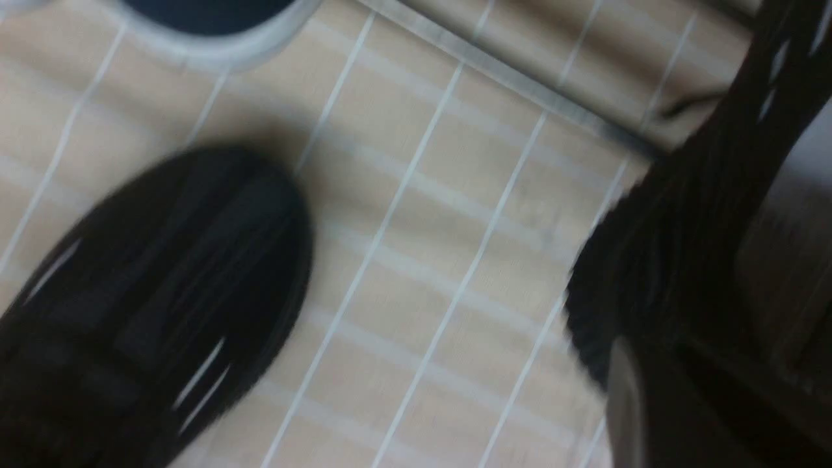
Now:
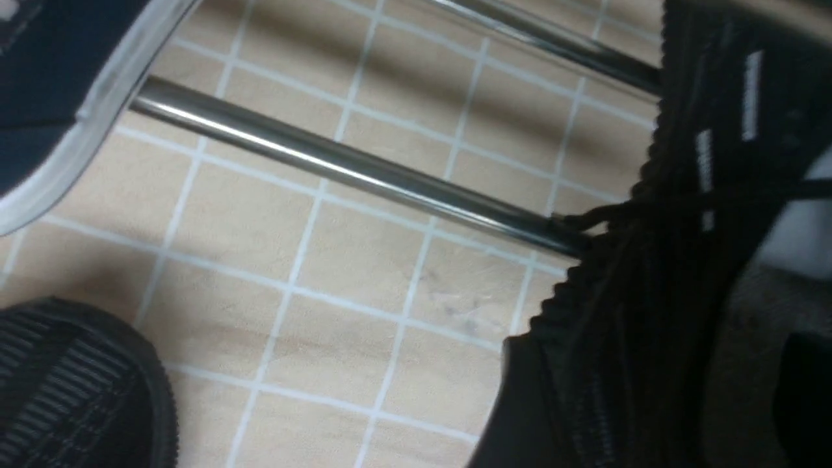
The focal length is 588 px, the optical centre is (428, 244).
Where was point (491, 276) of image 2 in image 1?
[575, 194]
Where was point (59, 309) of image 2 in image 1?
[245, 149]
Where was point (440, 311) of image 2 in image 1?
[527, 215]
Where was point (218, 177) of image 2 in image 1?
[366, 75]
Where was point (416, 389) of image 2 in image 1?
[497, 275]
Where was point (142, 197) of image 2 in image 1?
[306, 81]
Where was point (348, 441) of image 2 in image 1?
[435, 306]
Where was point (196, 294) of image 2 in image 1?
[336, 165]
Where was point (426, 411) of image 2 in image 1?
[502, 295]
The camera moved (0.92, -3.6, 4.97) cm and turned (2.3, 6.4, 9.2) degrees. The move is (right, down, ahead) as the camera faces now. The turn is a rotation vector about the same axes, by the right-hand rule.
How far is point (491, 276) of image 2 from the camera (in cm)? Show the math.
In image 1: (575, 194)
Lens distortion: small
Corrected for the turn = (575, 194) rotated by (-2.3, -6.4, -9.2) degrees = (499, 201)
Parallax in y = 201 − 276 = -75 px
Pixels from centre = 201 − 244 = -43 px
Depth = (focal length × move down − pixels from centre × move ahead) ÷ parallax = (588 × (-3.6) − (-43) × 4.97) ÷ (-75) = (-2116.8 − (-213.71)) ÷ (-75) = -1903.09 ÷ (-75) = 25.4 cm
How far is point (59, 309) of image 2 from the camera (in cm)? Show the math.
In image 1: (245, 149)
Lens distortion: small
Corrected for the turn = (245, 149) rotated by (-2.3, -6.4, -9.2) degrees = (160, 206)
Parallax in y = 206 − 309 = -103 px
Pixels from centre = 206 − 244 = -38 px
Depth = (focal length × move down − pixels from centre × move ahead) ÷ parallax = (588 × (-3.6) − (-38) × 4.97) ÷ (-103) = (-2116.8 − (-188.86)) ÷ (-103) = -1927.94 ÷ (-103) = 18.7 cm
